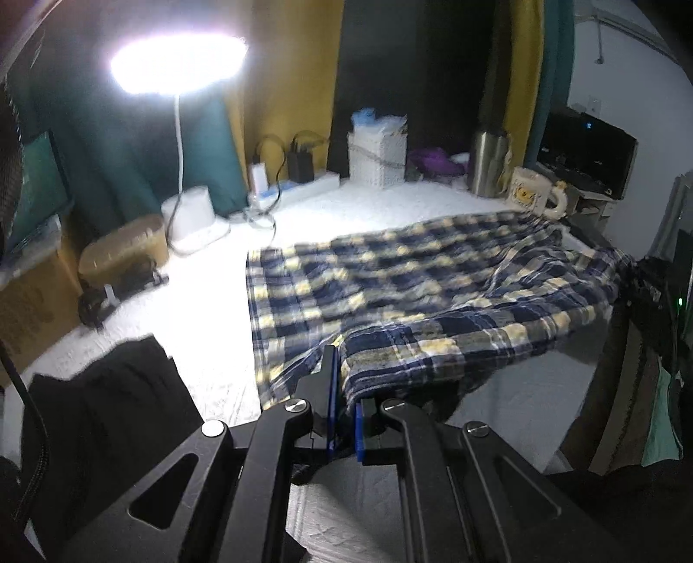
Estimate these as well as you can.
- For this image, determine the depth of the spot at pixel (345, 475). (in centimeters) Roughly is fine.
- Approximately 16 cm.
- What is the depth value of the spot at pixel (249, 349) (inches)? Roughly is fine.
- Approximately 9 in.
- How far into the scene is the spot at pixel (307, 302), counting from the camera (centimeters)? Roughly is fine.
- Approximately 29 cm.
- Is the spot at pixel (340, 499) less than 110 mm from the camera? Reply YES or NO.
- NO.
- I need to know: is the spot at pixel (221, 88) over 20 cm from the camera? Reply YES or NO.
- YES.
